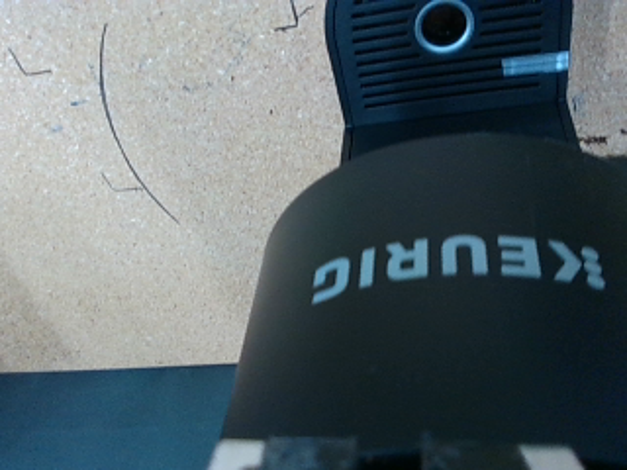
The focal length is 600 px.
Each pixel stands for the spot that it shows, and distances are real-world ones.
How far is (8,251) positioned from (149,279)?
0.120 m

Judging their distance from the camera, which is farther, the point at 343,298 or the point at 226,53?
the point at 226,53

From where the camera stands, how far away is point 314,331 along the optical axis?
0.119m

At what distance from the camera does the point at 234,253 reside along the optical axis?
0.481m

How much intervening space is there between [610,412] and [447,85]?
250mm

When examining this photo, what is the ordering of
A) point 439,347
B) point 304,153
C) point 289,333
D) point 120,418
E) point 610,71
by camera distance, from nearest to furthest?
point 439,347 → point 289,333 → point 610,71 → point 304,153 → point 120,418

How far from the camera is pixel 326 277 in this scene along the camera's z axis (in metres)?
0.127

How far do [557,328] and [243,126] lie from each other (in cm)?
31.3

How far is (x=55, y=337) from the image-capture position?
0.601m

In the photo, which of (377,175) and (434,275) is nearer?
(434,275)

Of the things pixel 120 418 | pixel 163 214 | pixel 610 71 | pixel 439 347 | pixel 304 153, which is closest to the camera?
pixel 439 347

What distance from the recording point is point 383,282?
11.6 centimetres

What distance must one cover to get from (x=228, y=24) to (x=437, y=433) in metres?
0.298

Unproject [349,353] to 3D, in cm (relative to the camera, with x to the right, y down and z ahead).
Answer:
(0.5, 2.2, 10.9)

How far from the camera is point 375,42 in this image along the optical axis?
0.305m

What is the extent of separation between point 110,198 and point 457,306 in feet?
1.287

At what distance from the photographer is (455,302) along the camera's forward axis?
0.354 ft

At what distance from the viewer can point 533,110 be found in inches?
12.49

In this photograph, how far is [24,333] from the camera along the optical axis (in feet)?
1.973

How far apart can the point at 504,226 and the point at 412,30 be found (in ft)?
0.677

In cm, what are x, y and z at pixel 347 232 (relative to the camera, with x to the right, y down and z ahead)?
(0.5, 0.0, 13.2)

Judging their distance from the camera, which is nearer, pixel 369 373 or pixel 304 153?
pixel 369 373

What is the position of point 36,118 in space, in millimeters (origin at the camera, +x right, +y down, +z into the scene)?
(-193, -77, 405)
